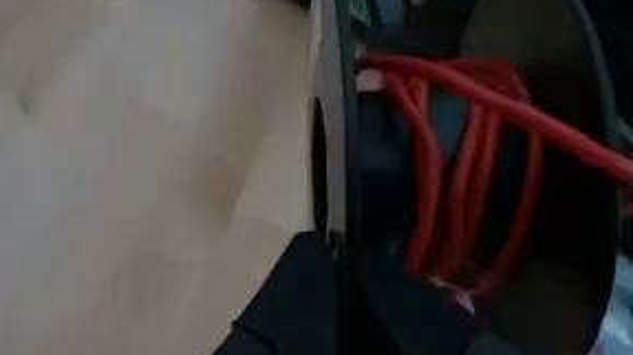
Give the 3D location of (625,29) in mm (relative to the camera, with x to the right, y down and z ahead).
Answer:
(73, -35, 173)

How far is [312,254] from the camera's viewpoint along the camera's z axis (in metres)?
0.10

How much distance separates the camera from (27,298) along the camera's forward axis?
336mm

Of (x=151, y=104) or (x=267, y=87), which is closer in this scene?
(x=151, y=104)

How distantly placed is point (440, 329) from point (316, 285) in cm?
1.6

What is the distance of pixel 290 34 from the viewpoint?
56.0 centimetres

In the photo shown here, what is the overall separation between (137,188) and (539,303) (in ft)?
1.03

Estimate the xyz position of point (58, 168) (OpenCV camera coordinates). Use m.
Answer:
(-0.143, -0.005, 0.386)

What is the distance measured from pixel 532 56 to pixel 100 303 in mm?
278

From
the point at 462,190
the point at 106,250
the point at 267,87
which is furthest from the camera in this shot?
the point at 267,87

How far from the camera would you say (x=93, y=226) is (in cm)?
37.7

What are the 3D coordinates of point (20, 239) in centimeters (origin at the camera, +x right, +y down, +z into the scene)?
(-14.9, 3.1, 35.1)

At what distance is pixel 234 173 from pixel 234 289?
0.270ft

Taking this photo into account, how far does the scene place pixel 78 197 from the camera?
0.38 meters

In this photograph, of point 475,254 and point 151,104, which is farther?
point 151,104

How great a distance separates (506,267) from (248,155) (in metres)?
0.34

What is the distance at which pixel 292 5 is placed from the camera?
0.58m

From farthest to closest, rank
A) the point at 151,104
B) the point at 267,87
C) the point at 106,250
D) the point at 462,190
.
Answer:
1. the point at 267,87
2. the point at 151,104
3. the point at 106,250
4. the point at 462,190

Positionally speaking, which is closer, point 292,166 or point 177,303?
point 177,303

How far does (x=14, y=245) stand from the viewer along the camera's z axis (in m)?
0.35

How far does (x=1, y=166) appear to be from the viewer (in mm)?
369

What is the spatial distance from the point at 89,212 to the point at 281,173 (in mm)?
134

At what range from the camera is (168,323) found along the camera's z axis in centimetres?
36.7
